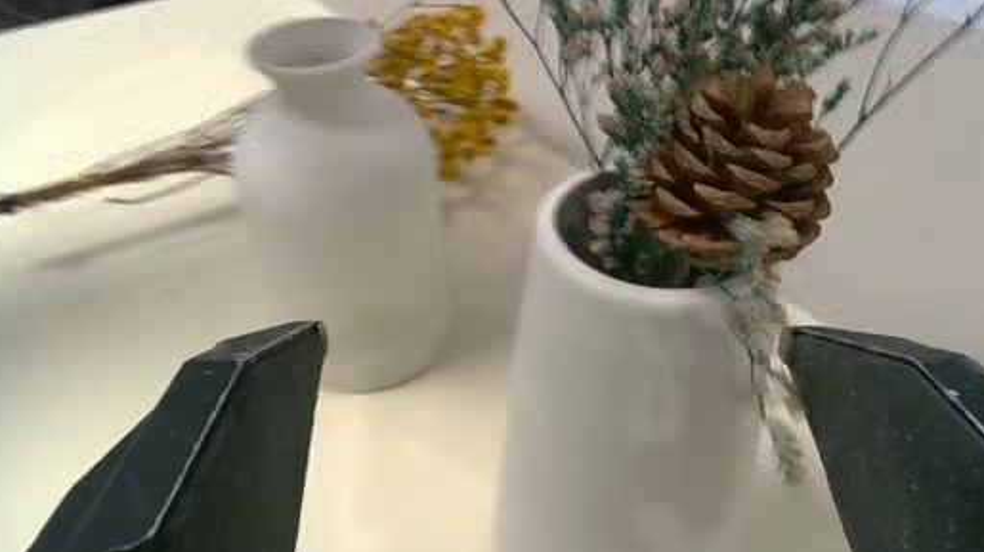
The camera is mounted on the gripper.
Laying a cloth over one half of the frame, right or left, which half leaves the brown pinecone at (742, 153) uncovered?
left
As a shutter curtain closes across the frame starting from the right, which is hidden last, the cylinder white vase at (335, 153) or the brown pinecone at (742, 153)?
the cylinder white vase
